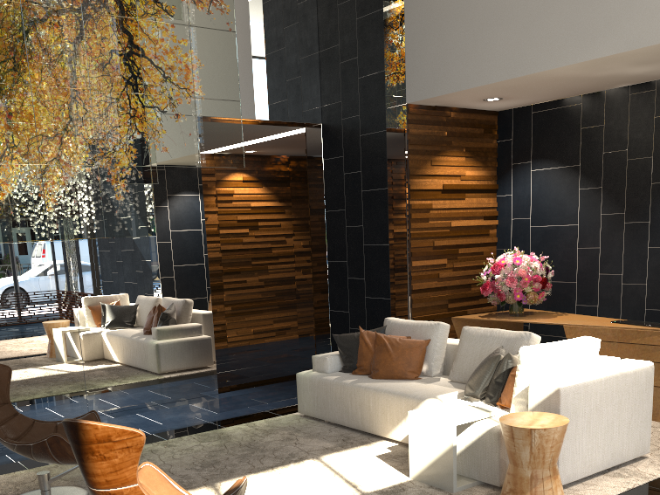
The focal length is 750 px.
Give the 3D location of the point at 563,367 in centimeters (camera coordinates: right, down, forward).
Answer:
(150, 77, 478)

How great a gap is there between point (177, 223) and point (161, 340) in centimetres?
117

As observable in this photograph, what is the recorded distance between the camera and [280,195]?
11905 millimetres

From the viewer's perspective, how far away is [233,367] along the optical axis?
9.54 m

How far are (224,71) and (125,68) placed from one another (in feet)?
2.99

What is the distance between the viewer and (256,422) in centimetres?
652

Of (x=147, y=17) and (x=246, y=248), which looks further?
(x=246, y=248)

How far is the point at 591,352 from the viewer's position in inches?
195

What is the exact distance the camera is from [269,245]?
462 inches

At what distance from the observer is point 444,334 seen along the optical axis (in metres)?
6.16

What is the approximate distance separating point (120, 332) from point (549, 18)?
15.1ft

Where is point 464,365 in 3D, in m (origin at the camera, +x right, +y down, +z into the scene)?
(1.04, 0.91, 5.78)

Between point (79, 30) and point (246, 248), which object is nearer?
point (79, 30)

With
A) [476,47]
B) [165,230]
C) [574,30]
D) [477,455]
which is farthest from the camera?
[165,230]

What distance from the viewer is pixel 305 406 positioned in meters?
6.55

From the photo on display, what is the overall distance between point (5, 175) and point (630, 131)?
5.34 meters

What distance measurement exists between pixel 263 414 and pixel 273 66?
369cm

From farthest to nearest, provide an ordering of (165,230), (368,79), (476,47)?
(368,79) → (165,230) → (476,47)

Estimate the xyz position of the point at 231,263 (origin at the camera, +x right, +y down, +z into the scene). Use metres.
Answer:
(-1.46, 0.25, 11.36)

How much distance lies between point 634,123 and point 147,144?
4.31 meters

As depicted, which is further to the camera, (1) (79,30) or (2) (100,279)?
(2) (100,279)

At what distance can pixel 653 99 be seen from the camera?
7018 millimetres

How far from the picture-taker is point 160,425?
6.57m
